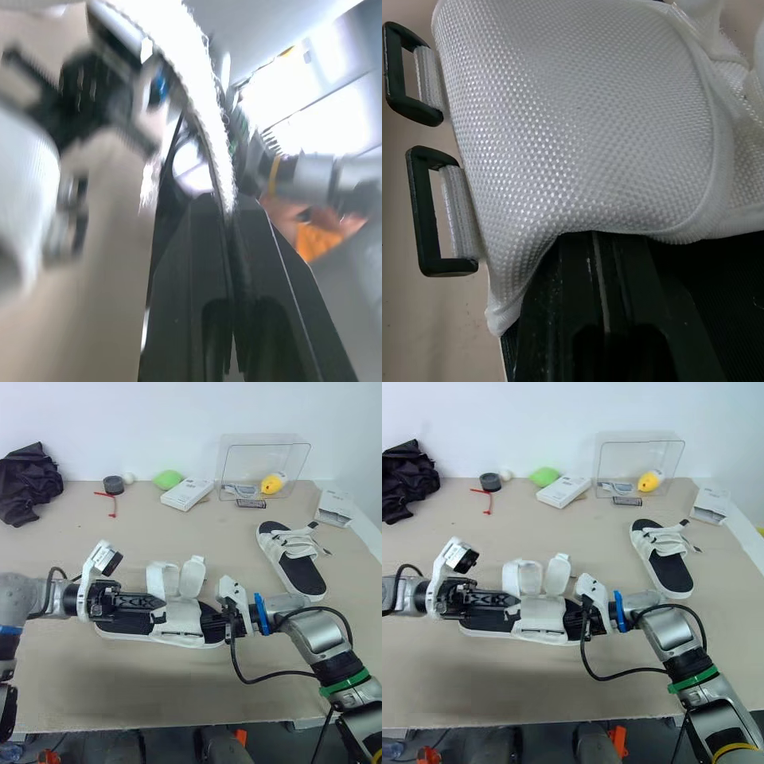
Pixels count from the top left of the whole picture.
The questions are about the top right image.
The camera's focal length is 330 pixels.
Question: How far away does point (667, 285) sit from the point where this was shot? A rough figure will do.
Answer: Maybe 64 millimetres.

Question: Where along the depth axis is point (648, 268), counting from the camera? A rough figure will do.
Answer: Estimated at 63 millimetres.

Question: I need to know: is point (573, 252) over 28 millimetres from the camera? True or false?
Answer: True.

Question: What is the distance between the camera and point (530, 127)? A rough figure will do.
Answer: About 76 millimetres from the camera.

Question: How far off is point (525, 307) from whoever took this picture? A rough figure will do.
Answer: Roughly 63 millimetres from the viewpoint.

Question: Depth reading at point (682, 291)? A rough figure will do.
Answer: I'd estimate 63 millimetres.

